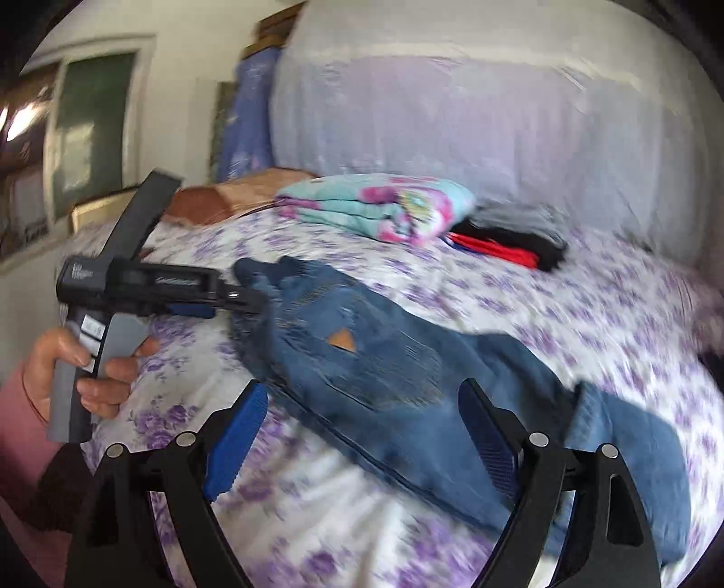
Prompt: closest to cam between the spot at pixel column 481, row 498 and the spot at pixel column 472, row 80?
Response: The spot at pixel column 481, row 498.

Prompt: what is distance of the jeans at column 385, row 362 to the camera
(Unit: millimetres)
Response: 227 mm.

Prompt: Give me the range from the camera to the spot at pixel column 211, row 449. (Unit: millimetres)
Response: 65 mm.

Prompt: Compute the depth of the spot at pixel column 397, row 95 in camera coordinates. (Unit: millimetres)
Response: 753 mm.

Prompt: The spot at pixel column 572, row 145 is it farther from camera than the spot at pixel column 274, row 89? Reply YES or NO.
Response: NO.

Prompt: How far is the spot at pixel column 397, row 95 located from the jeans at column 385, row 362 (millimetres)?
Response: 949 mm.

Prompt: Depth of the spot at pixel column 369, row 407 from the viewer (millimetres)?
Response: 174 mm.

